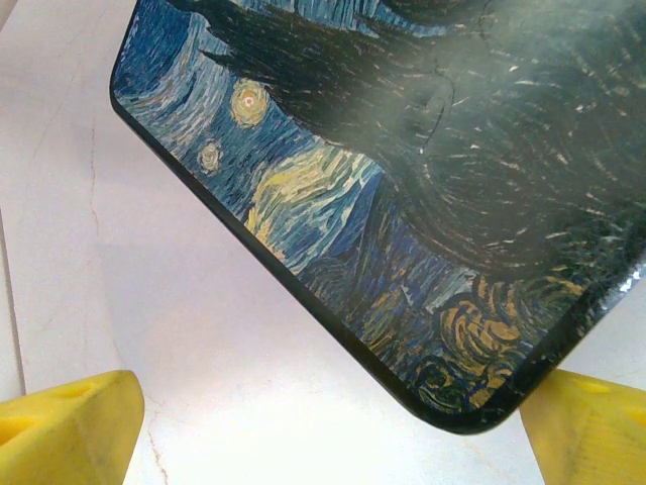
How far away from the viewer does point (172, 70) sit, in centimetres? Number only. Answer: 13.6
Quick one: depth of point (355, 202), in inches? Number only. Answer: 3.9
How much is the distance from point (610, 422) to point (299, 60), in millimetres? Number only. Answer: 106
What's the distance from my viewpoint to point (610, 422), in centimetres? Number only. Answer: 6.6
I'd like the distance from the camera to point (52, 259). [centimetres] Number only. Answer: 37.4
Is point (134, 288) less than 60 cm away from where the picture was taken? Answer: yes
